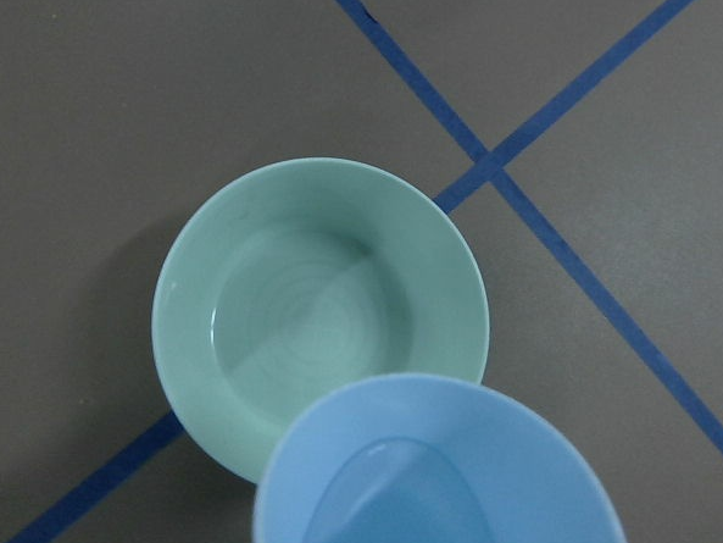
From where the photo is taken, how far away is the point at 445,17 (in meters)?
0.280

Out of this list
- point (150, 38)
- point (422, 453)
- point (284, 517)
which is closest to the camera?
point (284, 517)

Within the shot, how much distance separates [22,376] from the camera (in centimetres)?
21.6

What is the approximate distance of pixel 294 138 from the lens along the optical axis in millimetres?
254

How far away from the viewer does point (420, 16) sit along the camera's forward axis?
0.912 ft

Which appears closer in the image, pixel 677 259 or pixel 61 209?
pixel 61 209

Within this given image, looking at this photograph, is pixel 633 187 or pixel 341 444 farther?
pixel 633 187

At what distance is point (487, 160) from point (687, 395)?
146 millimetres

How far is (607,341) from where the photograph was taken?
0.869ft

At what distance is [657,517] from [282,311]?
19.2 cm

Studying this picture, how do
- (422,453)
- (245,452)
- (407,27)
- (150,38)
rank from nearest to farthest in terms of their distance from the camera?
(422,453) → (245,452) → (150,38) → (407,27)

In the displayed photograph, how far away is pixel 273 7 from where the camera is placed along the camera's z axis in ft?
0.868

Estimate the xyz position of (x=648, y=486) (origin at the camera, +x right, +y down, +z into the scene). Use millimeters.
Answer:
(130, 97, 255)

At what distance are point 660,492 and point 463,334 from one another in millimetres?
128

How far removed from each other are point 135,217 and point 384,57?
13.7cm

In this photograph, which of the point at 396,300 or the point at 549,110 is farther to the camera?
the point at 549,110

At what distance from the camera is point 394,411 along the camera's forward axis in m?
0.158

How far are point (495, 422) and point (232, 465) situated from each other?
87 millimetres

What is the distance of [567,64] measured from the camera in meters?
0.288

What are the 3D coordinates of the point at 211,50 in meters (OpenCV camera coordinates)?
(-0.068, -0.100, 0.255)

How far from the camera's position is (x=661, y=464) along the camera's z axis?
0.848ft

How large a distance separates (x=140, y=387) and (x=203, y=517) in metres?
0.056

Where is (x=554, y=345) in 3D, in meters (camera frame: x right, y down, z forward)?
(0.089, 0.034, 0.259)
